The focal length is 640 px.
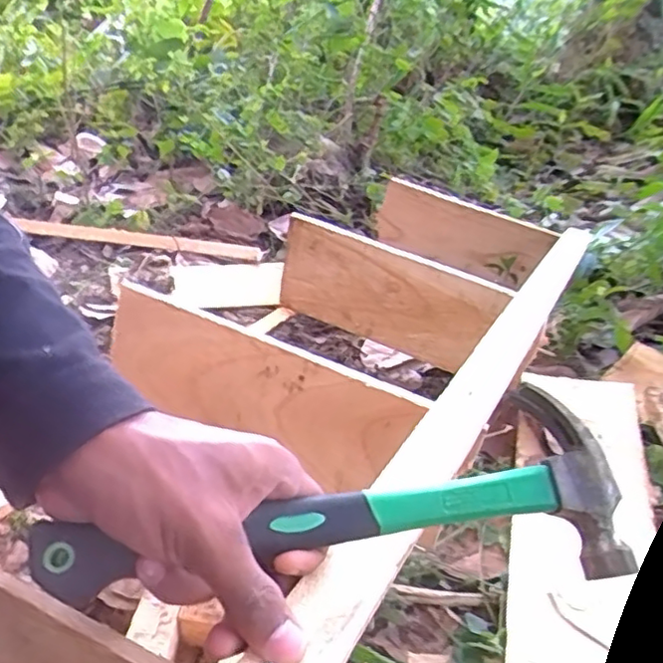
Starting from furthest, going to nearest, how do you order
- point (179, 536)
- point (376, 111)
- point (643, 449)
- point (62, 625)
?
1. point (376, 111)
2. point (643, 449)
3. point (62, 625)
4. point (179, 536)

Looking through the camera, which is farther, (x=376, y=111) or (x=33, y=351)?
(x=376, y=111)

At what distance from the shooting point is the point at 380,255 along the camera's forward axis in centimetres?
73.4

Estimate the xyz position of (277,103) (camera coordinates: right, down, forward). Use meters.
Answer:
(-0.102, -0.429, 1.212)

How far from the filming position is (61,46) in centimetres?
143.7

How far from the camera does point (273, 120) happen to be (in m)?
1.24

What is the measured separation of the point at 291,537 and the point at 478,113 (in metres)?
2.10

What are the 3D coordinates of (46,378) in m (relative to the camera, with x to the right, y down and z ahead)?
(-0.109, 0.018, 0.247)

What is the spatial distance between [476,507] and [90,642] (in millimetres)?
176

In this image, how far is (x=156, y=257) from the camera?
36.35 inches

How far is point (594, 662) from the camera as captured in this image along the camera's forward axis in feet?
1.45

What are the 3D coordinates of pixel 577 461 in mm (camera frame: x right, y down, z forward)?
(120, 63, 315)

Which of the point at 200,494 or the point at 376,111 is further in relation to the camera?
the point at 376,111

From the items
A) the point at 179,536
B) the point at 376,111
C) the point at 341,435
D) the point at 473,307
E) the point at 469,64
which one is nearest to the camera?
the point at 179,536

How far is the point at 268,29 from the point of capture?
5.356 feet

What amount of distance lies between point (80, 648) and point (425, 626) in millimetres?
301

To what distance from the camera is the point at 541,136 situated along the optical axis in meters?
2.24

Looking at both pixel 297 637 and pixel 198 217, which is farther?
pixel 198 217

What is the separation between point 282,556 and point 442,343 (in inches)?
19.76

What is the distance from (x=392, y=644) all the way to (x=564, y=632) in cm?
12.5

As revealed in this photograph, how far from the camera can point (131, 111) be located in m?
1.49

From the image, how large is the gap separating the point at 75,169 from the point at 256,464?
1127 mm

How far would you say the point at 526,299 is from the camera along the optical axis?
2.114 feet
